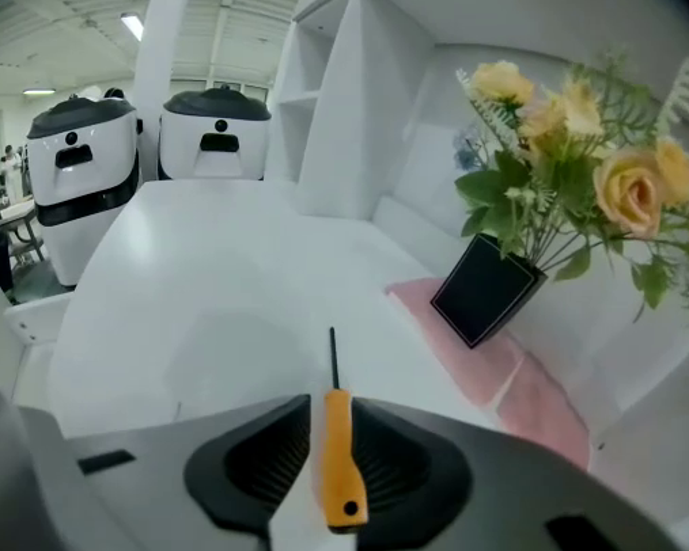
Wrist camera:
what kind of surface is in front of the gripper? it's a smooth white tabletop.
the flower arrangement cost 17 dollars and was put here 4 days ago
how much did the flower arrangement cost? it cost 17 dollars.
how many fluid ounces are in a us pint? there are 16 fluid ounces in a us pint.
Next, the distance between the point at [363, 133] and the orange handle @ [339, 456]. ~0.534 m.
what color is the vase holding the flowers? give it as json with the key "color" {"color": "black"}
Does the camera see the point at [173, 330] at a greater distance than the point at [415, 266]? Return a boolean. False
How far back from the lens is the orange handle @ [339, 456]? ~0.110 m.
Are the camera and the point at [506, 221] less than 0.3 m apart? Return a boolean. True
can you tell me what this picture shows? a gripper is holding a screwdriver-like tool over a table, with a vase of flowers on a pink cloth to the right and two rounded robot-like machines in the background.
